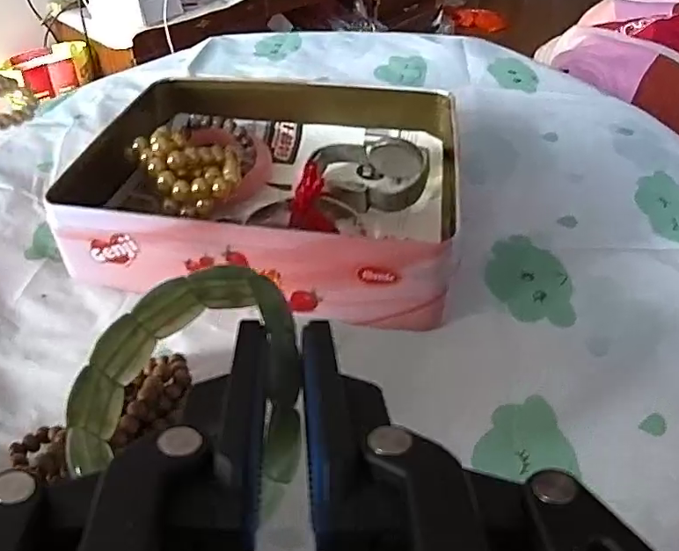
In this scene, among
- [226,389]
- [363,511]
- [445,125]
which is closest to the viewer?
[363,511]

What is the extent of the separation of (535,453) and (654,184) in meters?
0.207

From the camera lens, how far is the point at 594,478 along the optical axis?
17.8cm

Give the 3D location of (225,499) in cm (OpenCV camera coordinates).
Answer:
(-1.6, 3.3, 7.3)

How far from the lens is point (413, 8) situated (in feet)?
6.304

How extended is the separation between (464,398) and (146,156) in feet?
0.683

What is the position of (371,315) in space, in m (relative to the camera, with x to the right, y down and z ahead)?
(0.014, 0.018, 0.234)

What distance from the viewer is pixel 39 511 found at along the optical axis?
63mm

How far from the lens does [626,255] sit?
26.2 centimetres

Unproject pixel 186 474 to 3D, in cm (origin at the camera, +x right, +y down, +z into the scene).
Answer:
(-2.2, 3.0, 7.5)

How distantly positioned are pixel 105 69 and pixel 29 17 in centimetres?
32.8

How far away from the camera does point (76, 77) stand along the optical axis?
120.7 cm

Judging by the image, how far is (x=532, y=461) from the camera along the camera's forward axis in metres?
0.186

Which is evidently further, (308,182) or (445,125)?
(445,125)

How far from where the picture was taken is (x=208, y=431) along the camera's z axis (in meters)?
0.085

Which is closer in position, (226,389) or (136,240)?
(226,389)

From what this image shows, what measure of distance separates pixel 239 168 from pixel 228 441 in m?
0.239

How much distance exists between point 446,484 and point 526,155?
298 mm

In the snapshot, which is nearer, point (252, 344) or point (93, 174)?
point (252, 344)

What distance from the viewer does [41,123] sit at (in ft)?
1.169

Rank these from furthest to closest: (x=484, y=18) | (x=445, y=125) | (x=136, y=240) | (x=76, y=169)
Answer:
(x=484, y=18), (x=445, y=125), (x=76, y=169), (x=136, y=240)

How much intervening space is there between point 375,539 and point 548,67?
45.0 centimetres

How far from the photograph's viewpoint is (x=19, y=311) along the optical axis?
235 mm
